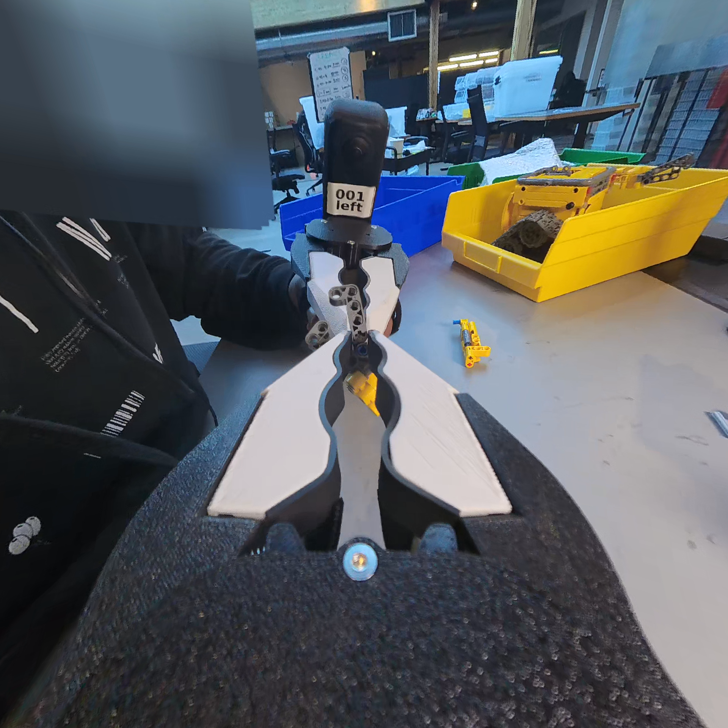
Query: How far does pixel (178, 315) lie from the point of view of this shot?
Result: From the look of it, pixel (178, 315) is 37.6 centimetres from the camera.
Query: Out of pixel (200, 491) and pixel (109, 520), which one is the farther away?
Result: Between pixel (109, 520) and pixel (200, 491), the one that lies farther from the camera is pixel (109, 520).
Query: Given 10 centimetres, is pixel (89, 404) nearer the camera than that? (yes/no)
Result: No.
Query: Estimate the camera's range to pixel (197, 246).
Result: Pixel (197, 246) lies at roughly 35.3 centimetres from the camera.
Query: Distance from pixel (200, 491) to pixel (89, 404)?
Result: Measured point to point, pixel (89, 404) and pixel (200, 491) are 18.3 centimetres apart.
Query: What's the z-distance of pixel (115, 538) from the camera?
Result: Looking through the camera, pixel (115, 538) is about 18.5 centimetres away.
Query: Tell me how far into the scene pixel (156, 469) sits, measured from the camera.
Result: The distance from the camera to pixel (156, 469) is 20.3 centimetres.
